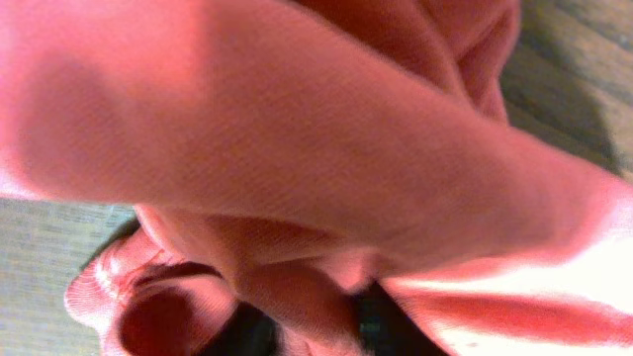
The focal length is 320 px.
Which has the larger distance to the camera, the spot at pixel <274, 341> or the spot at pixel <208, 308>?
=> the spot at pixel <208, 308>
What distance is the spot at pixel <268, 326> from the camera at? A rough figure will do.
=> about 77mm
Camera-to-spot at pixel <167, 327> range? A rough figure will do.
=> about 103mm
For this image, determine the depth of the spot at pixel <64, 254>. A rough figure will do.
=> about 93mm
distance camera the spot at pixel <158, 244>
A rough figure will do.
=> about 91mm
Estimate how far the spot at pixel <595, 104> lies from the spot at pixel <64, 254> in the physical scene. A rough figure will do.
=> about 157mm
Looking at this photo, what's the depth of the spot at pixel <595, 104>? A rough figure will do.
=> about 87mm
Please estimate how far the spot at pixel <208, 308> lies from the spot at pixel <167, 327>. A rough figure will do.
=> about 14mm
